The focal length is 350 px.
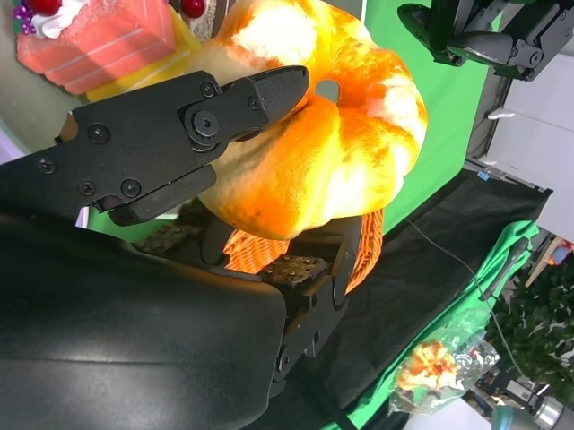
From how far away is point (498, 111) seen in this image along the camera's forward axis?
7.510ft

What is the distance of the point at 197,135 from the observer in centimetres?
7.5

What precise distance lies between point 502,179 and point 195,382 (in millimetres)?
1186

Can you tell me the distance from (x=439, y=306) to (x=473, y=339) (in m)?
0.11

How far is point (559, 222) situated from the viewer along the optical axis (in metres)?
2.23

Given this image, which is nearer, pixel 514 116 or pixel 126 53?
pixel 126 53

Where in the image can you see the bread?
(332, 152)

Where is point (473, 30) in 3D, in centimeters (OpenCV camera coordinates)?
(11.6, -11.7, 22.0)

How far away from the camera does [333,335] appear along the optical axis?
0.79 m

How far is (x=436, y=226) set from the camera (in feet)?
3.15

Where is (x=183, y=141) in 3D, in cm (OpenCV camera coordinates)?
(-2.3, -1.5, 7.4)

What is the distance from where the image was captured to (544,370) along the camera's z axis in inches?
131.55

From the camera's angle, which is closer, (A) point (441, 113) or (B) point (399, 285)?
(A) point (441, 113)

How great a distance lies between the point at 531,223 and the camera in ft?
3.12

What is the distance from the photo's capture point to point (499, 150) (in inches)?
95.26

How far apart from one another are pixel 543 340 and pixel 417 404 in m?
3.60

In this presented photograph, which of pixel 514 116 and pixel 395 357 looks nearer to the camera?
pixel 395 357

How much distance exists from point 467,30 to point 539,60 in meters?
0.06
